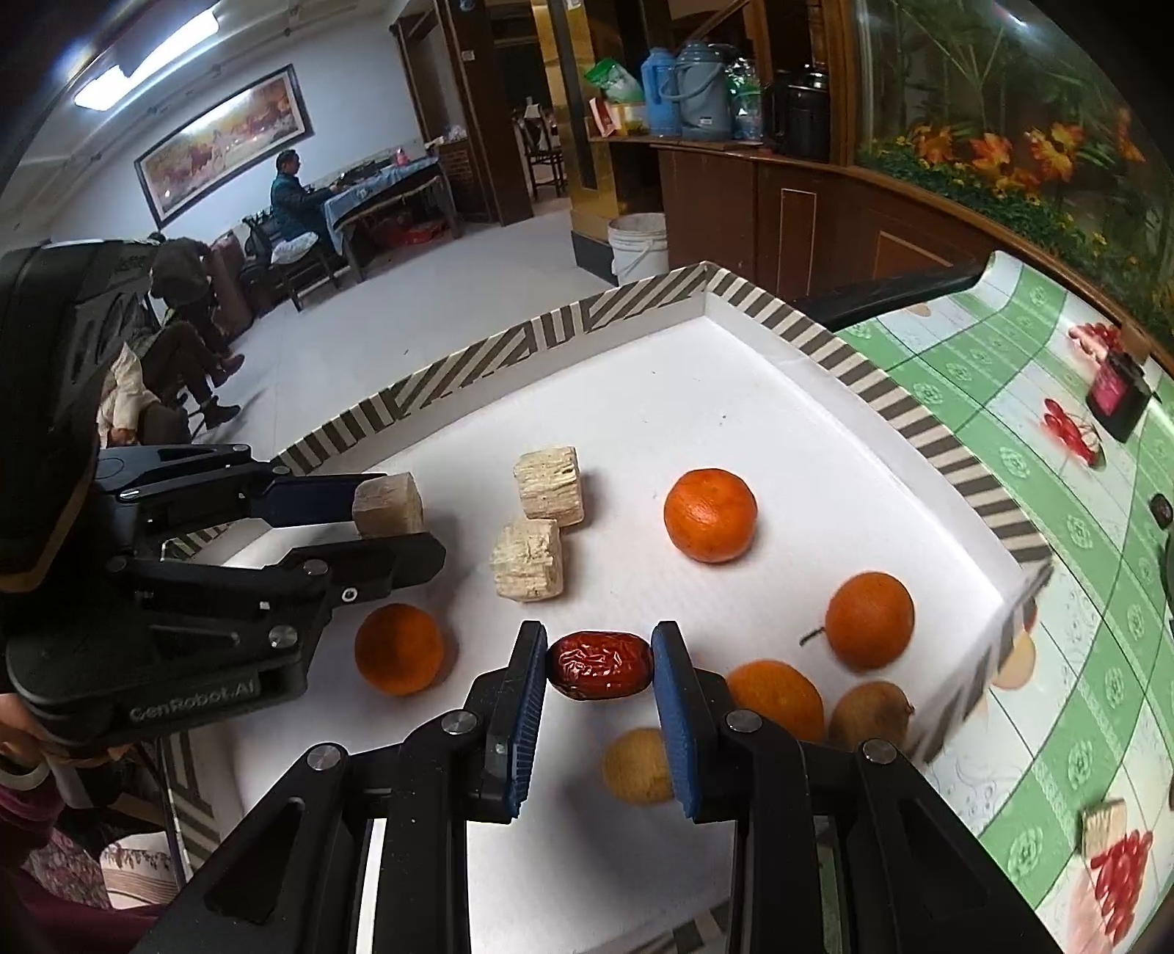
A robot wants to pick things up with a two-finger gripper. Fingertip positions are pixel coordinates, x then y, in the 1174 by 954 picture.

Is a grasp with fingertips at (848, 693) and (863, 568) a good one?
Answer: No

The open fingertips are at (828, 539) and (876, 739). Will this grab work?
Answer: No

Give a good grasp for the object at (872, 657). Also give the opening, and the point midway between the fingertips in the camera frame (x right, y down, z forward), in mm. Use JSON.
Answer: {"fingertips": [[761, 627], [942, 630]], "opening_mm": 71, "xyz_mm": [89, 36, 127]}

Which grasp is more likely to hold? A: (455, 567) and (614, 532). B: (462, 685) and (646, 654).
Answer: A

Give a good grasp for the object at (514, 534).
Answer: [[475, 576], [597, 571]]

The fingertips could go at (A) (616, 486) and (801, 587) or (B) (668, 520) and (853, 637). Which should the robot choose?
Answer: A

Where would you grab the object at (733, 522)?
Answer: [[634, 515], [781, 543]]

